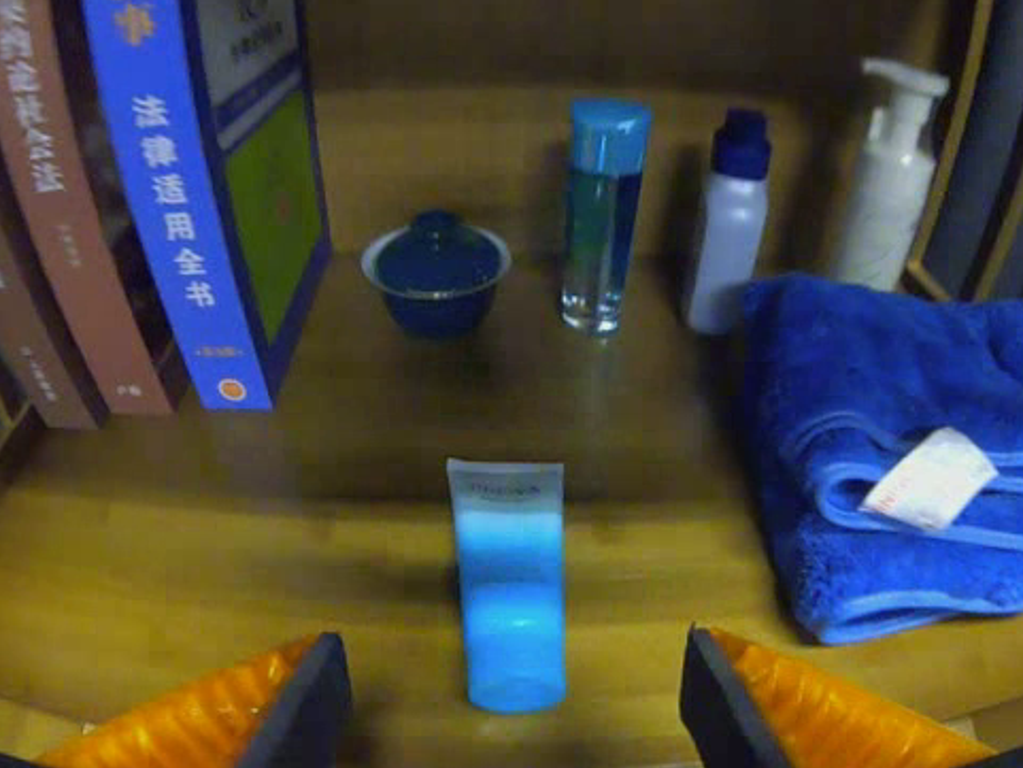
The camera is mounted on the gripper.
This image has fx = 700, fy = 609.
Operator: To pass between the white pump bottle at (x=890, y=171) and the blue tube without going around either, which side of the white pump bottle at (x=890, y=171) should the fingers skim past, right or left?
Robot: left
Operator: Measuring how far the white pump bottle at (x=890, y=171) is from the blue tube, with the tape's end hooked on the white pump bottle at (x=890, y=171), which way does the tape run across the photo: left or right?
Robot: left
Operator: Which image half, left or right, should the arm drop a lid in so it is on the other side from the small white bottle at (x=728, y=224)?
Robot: left
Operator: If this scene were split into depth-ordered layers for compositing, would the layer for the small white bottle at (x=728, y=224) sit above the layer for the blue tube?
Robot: no
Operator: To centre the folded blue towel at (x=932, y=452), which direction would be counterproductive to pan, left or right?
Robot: left
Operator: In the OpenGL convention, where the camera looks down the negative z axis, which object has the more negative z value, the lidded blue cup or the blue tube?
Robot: the lidded blue cup
